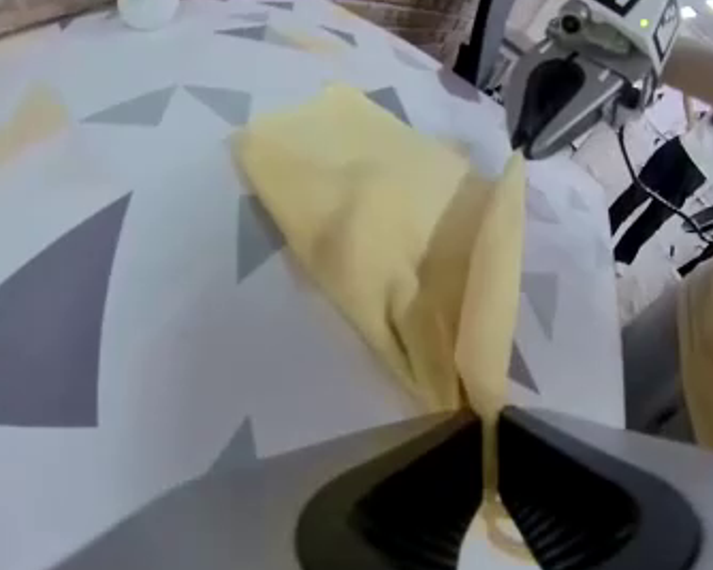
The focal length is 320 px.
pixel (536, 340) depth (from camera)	18.9 cm
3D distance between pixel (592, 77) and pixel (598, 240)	19.2 cm
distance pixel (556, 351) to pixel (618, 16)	26.2 cm
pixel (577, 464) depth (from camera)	6.1 cm
